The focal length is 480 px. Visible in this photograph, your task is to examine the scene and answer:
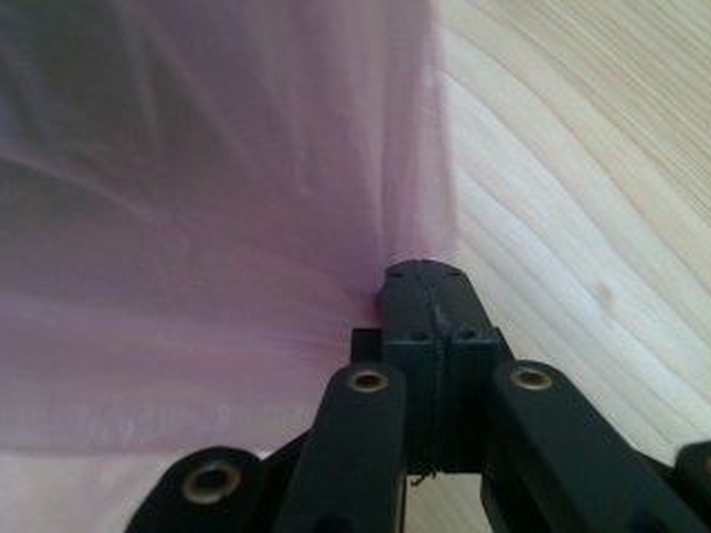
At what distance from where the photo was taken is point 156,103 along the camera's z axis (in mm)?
135

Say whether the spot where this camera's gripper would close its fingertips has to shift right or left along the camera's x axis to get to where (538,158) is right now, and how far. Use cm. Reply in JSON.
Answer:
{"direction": "right", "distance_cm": 3.8}

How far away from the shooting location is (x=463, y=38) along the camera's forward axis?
146 mm

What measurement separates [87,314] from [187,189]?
0.038 m

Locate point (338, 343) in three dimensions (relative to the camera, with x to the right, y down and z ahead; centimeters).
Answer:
(-0.4, 1.7, 10.8)

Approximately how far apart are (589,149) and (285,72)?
0.290 ft

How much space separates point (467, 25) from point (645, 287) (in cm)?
9.4

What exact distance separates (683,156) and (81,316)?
163 mm

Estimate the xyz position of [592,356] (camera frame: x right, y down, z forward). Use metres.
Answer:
(0.060, 0.023, 0.119)

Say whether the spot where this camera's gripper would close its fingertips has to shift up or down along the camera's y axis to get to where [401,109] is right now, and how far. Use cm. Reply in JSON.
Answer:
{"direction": "up", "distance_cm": 4.9}

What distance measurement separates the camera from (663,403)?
0.115 meters

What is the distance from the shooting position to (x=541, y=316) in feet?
0.403

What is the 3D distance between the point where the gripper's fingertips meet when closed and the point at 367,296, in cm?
1.1

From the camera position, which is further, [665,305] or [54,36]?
[54,36]

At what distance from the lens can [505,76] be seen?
0.142 metres

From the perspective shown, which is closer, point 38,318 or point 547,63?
point 38,318

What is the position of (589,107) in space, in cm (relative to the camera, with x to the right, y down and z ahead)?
(6.9, -4.7, 13.7)

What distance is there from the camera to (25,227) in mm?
123

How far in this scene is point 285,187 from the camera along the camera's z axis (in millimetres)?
123

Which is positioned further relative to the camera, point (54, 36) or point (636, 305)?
point (54, 36)

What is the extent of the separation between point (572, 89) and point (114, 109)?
13.1 centimetres

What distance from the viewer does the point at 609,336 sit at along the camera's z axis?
0.394 ft

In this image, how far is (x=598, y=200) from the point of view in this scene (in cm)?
13.0

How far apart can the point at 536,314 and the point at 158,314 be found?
9.2cm

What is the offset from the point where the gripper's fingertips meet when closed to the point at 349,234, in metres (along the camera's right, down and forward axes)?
(-0.016, -0.014, 0.006)
